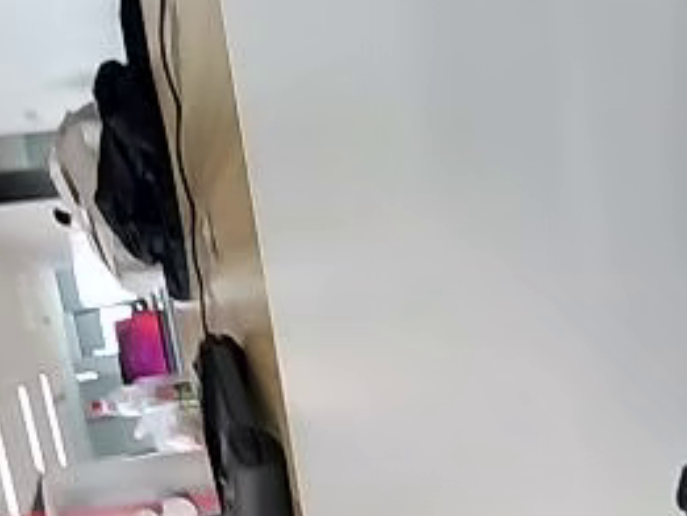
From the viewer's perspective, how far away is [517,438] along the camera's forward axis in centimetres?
16.9

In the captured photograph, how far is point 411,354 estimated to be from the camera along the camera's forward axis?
231 mm

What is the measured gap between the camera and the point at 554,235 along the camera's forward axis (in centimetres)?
14.8

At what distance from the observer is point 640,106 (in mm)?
122

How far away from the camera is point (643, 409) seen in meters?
0.12

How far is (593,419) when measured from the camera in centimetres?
13.9

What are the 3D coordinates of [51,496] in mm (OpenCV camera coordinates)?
(-248, 199, 650)

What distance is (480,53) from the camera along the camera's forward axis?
170 millimetres

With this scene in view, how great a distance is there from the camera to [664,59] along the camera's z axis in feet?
0.38

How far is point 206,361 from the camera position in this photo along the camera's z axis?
0.57 m

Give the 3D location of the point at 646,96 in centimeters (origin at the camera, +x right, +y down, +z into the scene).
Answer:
(4.3, -2.2, 12.1)

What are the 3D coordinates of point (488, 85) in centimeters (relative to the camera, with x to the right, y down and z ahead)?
(2.9, -3.3, 16.9)
